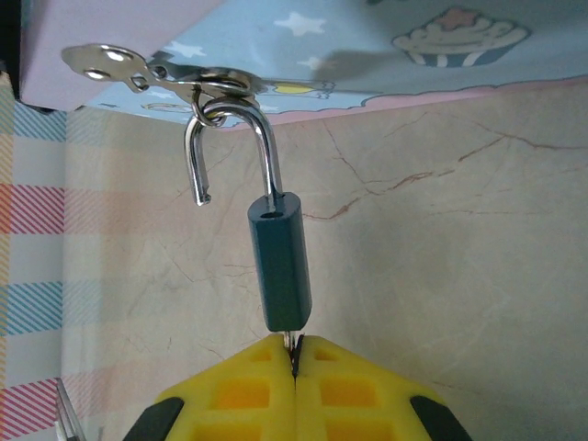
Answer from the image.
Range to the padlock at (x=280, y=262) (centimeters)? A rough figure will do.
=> 8 cm
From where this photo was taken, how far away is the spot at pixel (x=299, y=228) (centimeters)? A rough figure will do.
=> 8 cm
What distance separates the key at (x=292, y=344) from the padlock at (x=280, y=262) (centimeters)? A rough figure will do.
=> 2 cm
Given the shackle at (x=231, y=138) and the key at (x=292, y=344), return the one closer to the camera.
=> the key
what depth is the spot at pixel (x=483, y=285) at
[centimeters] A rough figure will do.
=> 7 cm
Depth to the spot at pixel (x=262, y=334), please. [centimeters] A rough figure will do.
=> 14 cm
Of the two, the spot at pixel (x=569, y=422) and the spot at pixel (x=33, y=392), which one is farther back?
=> the spot at pixel (x=33, y=392)
